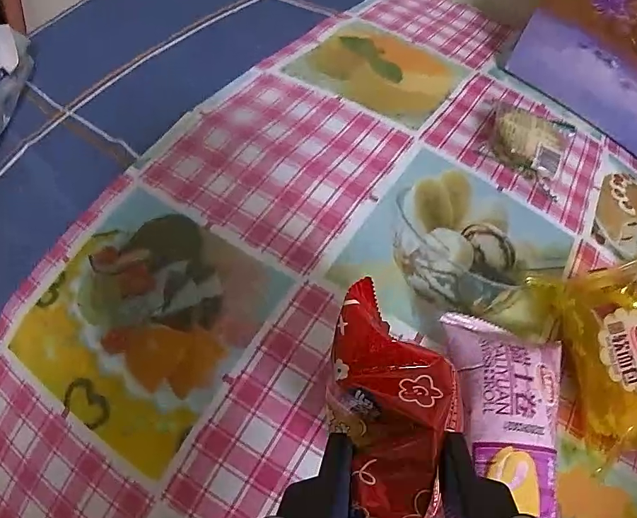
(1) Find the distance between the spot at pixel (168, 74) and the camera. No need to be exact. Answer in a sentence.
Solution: The depth at the spot at pixel (168, 74) is 299 mm.
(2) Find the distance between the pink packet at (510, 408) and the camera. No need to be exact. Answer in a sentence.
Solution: The depth at the pink packet at (510, 408) is 148 mm.
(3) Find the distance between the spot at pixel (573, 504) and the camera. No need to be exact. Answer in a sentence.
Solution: The depth at the spot at pixel (573, 504) is 158 mm.
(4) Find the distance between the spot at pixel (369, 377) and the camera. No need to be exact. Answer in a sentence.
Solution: The depth at the spot at pixel (369, 377) is 122 mm.
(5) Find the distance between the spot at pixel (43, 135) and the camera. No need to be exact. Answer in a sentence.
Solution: The depth at the spot at pixel (43, 135) is 264 mm.
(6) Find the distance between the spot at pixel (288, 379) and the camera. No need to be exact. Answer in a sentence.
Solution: The depth at the spot at pixel (288, 379) is 188 mm.
